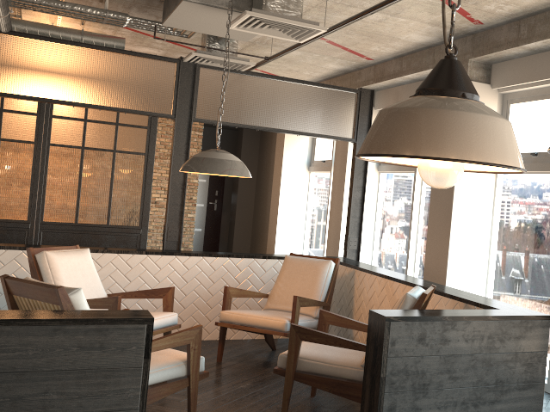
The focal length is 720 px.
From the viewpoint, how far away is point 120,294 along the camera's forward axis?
6292mm

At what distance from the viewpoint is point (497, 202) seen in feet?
21.8

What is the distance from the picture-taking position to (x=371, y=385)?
4103mm

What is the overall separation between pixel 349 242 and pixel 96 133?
3.00m

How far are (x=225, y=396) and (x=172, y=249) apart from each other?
9.17 feet

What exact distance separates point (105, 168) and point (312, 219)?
3943mm

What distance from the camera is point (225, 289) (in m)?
6.37

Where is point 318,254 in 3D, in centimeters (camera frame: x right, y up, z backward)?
(68, -75, -1142)

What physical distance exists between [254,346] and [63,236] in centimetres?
277

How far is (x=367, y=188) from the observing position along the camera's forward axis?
930cm

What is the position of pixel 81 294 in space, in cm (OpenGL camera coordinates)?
(-95, -46, -409)

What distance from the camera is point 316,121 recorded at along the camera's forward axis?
825 cm

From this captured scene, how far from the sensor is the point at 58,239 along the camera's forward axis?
8.64 meters

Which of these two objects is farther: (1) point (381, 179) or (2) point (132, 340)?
(1) point (381, 179)

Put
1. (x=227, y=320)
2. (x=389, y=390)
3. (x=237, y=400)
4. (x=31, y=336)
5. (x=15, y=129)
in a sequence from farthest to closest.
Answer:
(x=15, y=129), (x=227, y=320), (x=237, y=400), (x=389, y=390), (x=31, y=336)

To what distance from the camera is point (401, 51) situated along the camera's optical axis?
7675 mm

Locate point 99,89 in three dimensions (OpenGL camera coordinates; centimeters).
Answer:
(-162, 113, -766)

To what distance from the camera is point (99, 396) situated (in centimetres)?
361

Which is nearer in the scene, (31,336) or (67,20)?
(31,336)

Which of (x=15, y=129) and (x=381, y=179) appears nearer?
(x=15, y=129)

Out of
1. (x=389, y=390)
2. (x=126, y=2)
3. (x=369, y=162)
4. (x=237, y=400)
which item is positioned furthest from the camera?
(x=369, y=162)

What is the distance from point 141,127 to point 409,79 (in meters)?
3.07

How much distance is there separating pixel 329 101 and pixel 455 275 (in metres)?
2.73
